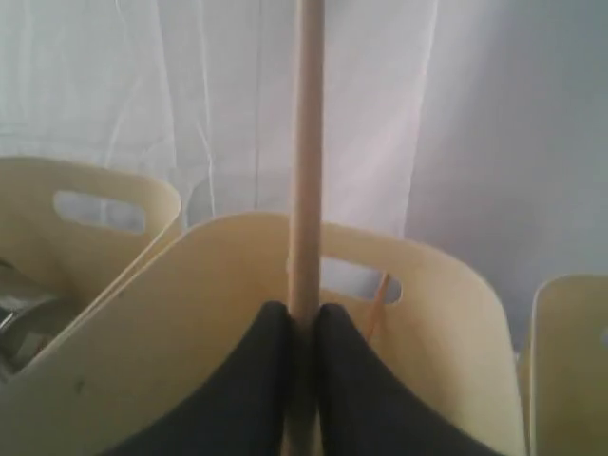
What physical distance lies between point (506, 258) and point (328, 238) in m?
0.230

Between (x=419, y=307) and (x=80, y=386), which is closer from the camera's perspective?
(x=80, y=386)

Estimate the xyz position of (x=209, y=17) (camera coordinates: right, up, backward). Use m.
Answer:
(-0.081, 0.165, -0.409)

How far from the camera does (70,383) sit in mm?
191

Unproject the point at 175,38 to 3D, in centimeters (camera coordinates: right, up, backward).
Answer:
(-11.6, 15.4, -42.9)

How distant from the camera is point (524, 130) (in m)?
0.367

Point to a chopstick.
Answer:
(306, 142)

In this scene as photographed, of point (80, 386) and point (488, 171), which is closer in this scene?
point (80, 386)

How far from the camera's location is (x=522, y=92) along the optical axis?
0.356 m

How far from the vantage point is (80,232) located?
36.7 centimetres

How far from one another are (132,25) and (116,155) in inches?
5.76

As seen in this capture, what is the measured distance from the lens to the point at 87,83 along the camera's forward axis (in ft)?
1.586

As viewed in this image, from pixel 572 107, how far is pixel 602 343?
17.4cm

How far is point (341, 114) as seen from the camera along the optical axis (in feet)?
1.340

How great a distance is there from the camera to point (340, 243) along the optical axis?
27.1 cm

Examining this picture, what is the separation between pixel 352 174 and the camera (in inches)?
17.04

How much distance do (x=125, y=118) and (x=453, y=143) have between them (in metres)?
0.327

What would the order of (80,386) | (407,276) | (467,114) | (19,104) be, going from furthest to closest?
(19,104)
(467,114)
(407,276)
(80,386)
